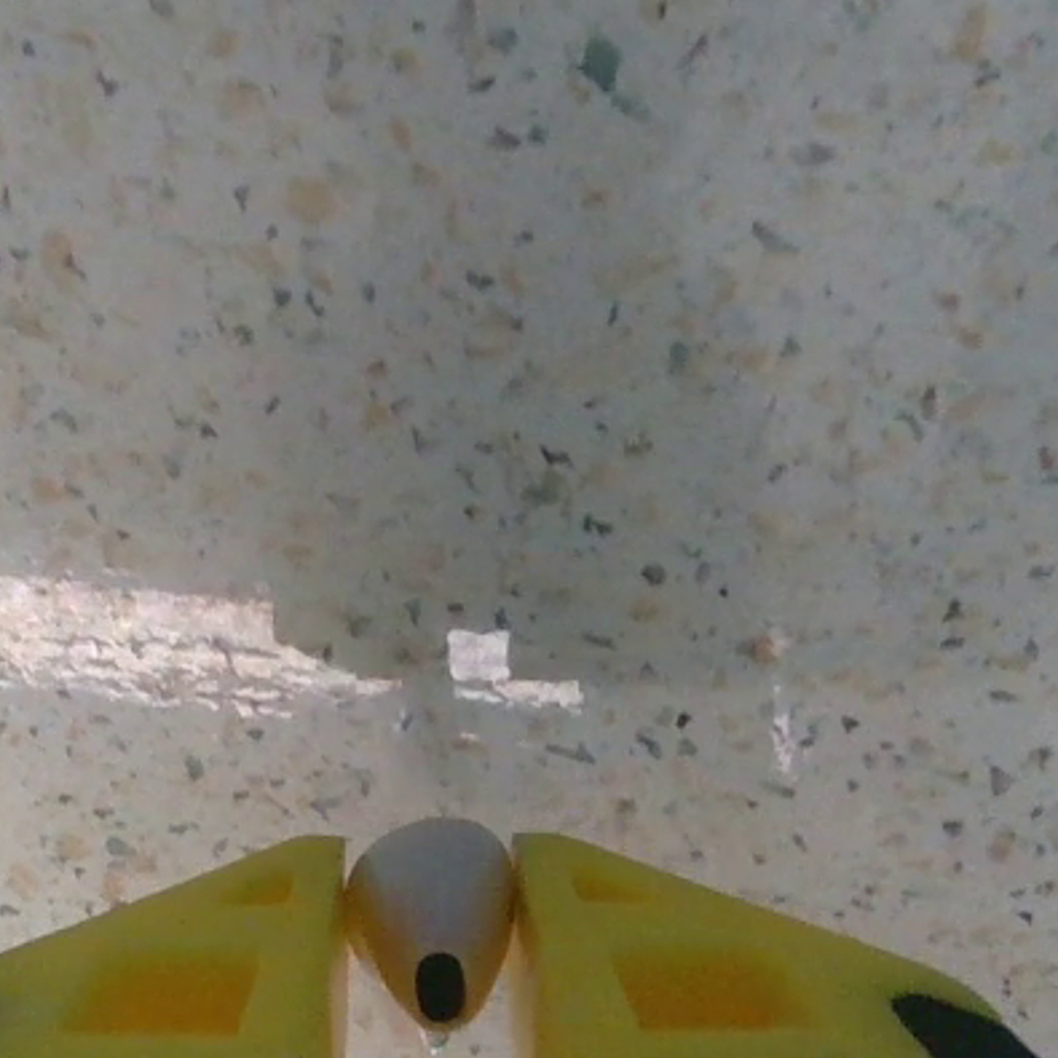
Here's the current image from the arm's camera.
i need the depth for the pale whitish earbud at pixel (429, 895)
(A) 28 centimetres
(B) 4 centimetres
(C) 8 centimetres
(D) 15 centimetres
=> (C)
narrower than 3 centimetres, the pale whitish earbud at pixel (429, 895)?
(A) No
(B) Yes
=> (B)
